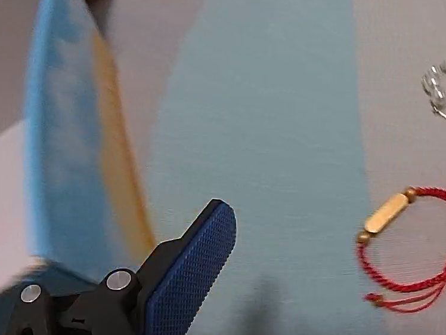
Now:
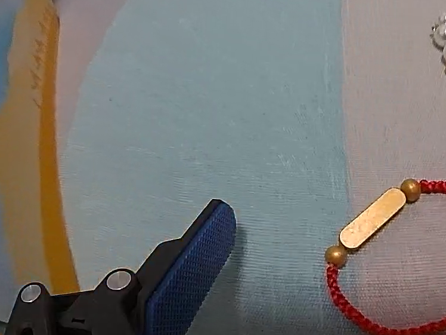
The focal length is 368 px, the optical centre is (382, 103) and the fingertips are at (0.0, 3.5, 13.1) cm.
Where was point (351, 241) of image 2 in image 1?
[373, 228]
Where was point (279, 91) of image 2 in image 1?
[314, 127]
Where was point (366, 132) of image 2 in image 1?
[378, 156]
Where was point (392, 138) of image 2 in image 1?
[396, 160]
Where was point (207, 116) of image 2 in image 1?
[262, 148]
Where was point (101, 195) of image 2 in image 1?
[181, 211]
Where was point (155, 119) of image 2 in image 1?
[222, 152]
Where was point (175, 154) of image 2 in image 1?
[239, 177]
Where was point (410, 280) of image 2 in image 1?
[412, 254]
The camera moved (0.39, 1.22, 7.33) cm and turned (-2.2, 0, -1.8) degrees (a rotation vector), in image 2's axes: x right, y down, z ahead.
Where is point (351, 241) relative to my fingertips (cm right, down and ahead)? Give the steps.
Same point in image 1: (373, 228)
Lens distortion: small
Without the rotation = (373, 228) rotated by (2.2, 0, 1.8) degrees = (369, 212)
Parallax in y = 212 - 241 = -29 px
Pixels from centre = 212 - 103 = 109 px
Depth = (focal length * move down - pixels from centre * move ahead) / parallax = (368 * 1.22 - 109 * 7.33) / (-29) = (448.96 - 798.97) / (-29) = -350.01 / (-29) = 12.1 cm
Right of the camera: about -1.0 cm
Down from the camera: about 4.8 cm
Offset = (right, down, depth) - fingertips = (-1.0, 4.8, 12.1) - (0.0, 3.5, 13.1) = (-1.0, 1.3, -1.0) cm
Would closing now pinch that exact spot? yes
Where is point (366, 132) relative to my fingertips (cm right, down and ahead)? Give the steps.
Same point in image 1: (378, 156)
Lens distortion: small
Without the rotation = (378, 156) rotated by (2.2, 0, 1.8) degrees = (377, 142)
Parallax in x = 377 - 366 = 11 px
Pixels from centre = 377 - 382 = -5 px
Depth = (focal length * move right - pixels from centre * move ahead) / parallax = (368 * 0.39 - (-5) * 7.33) / 11 = (143.52 - (-36.65)) / 11 = 180.17 / 11 = 16.4 cm
Right of the camera = (x - centre x) * depth / focal length = (366 - 382) * 16.4 / 368 = -0.7 cm
Down from the camera = (y - centre y) * depth / focal length = (132 - 103) * 16.4 / 368 = 1.3 cm
Offset = (right, down, depth) - fingertips = (-0.7, 1.3, 16.4) - (0.0, 3.5, 13.1) = (-0.7, -2.2, 3.3) cm
Would closing now pinch that exact spot? no
